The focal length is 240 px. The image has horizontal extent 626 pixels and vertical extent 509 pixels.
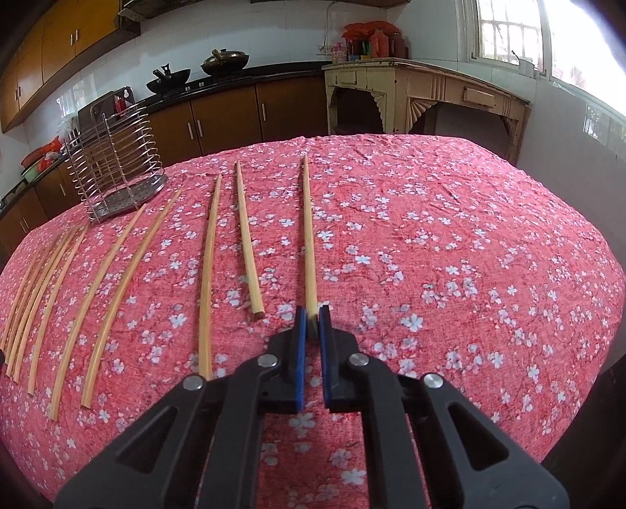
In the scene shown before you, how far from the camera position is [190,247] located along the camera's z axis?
0.183 metres

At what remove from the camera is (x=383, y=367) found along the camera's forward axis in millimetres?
68

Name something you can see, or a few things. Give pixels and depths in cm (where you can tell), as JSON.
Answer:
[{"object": "wire holder", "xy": [117, 157]}, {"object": "cloth", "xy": [450, 235], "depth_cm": 17.9}, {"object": "cream wooden side table", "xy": [423, 94], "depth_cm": 56.5}]

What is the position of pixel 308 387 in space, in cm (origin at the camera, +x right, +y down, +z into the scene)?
(-0.2, 6.3, 10.3)

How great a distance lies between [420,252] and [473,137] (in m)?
1.438

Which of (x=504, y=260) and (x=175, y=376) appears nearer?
(x=175, y=376)

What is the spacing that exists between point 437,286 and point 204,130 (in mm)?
1425

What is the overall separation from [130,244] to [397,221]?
25.8 centimetres

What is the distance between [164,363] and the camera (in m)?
0.109

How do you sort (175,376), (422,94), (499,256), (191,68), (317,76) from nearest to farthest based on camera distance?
(175,376) < (499,256) < (422,94) < (317,76) < (191,68)

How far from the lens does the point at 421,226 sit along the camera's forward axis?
18.9 cm

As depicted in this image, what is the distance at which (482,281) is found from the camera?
0.140m

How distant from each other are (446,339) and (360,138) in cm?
37.5

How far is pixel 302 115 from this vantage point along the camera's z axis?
124.8 centimetres

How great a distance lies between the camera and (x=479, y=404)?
3.25 inches

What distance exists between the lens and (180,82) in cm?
106.6

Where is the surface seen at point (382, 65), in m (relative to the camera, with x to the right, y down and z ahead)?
(0.215, -0.576, 0.540)

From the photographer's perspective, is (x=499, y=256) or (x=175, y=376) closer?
(x=175, y=376)
